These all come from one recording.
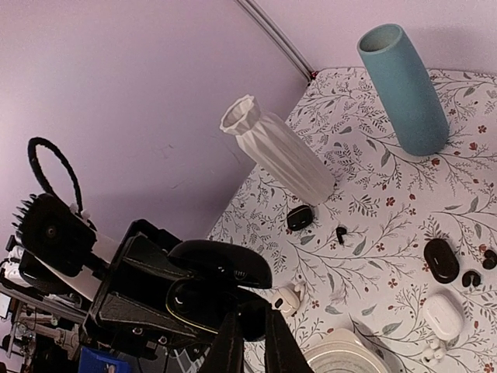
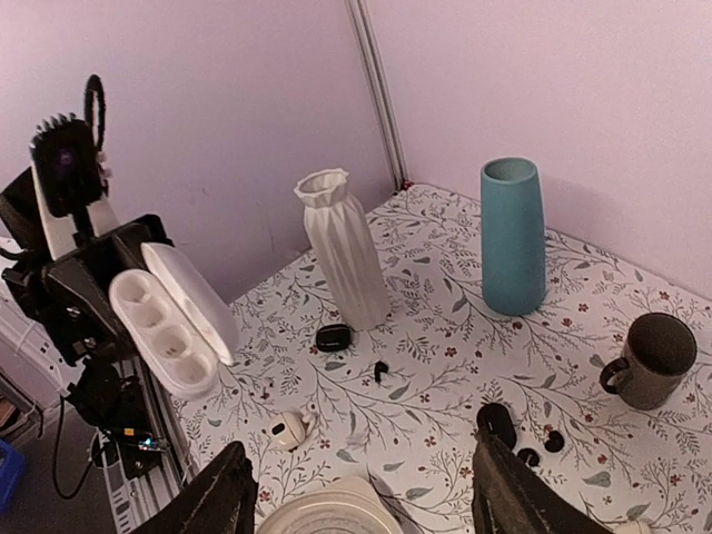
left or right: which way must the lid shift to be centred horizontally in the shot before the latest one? Left.
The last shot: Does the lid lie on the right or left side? Left.
